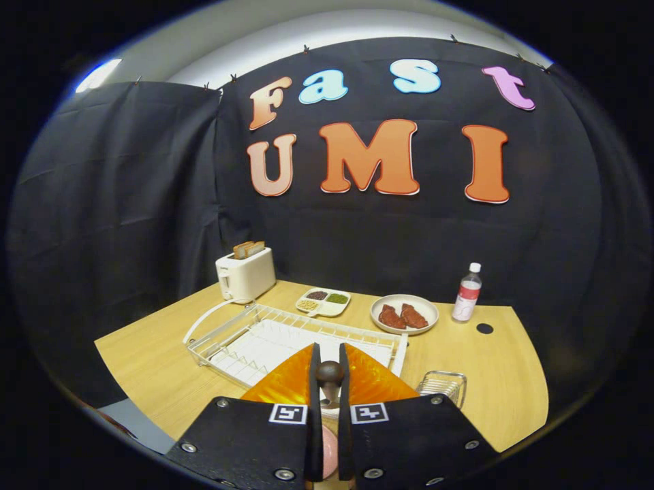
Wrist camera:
[INFO] white dish rack pixel: (268, 339)
[INFO] pixel (345, 141) camera range: 707 mm.
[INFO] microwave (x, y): Not visible.
[INFO] camera-to-pixel (426, 188) distance: 632 mm.
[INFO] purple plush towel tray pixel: Not visible.
